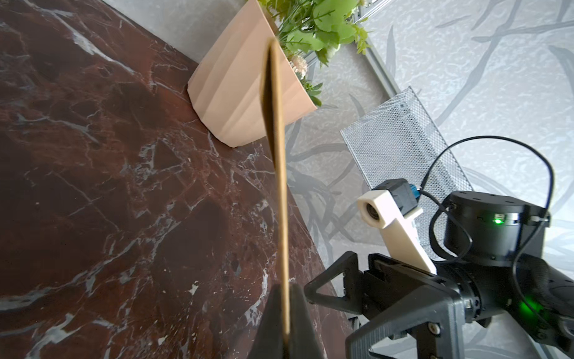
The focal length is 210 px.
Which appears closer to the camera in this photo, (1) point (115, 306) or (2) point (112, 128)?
(1) point (115, 306)

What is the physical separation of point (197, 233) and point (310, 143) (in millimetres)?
486

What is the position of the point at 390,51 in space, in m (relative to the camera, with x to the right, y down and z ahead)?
(0.295, -0.342, 0.591)

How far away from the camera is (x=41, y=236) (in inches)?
5.79

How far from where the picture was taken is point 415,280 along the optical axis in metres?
0.18

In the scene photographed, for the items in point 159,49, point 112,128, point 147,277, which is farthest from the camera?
point 159,49

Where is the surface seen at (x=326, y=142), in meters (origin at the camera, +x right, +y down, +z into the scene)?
(0.123, -0.109, 0.658)

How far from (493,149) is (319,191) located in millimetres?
444

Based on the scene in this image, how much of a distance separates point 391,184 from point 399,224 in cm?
3.6

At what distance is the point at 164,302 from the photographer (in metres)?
0.20

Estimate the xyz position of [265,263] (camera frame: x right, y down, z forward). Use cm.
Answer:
(-3.7, 13.4, 35.7)

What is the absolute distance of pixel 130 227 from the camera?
20.0 centimetres

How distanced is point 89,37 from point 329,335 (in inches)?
23.51

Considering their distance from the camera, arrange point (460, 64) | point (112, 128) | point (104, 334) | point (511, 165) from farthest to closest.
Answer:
point (460, 64) → point (511, 165) → point (112, 128) → point (104, 334)

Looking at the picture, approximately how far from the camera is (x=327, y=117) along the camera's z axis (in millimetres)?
655

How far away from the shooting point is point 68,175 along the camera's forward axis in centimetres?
17.6

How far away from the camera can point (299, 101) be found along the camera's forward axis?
343 millimetres

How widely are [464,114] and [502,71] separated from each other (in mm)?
117

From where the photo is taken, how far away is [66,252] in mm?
155

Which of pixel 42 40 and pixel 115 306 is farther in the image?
pixel 42 40

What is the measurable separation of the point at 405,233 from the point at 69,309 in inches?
10.59

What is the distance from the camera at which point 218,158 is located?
0.38 m

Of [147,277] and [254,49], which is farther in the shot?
[254,49]
